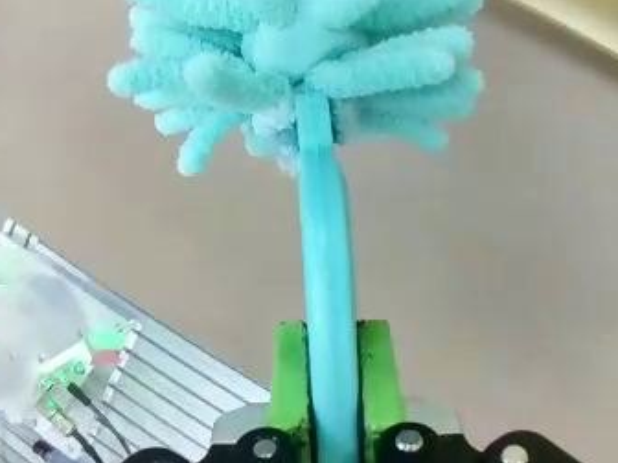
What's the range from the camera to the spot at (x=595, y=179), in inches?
20.1 inches
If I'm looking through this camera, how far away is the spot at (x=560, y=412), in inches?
21.4 inches
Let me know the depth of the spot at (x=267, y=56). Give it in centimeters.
14.0 centimeters
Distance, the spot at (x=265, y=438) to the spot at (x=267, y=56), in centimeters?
8.0 centimeters
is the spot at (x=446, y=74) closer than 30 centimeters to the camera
yes
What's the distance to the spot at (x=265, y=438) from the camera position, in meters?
0.125 meters
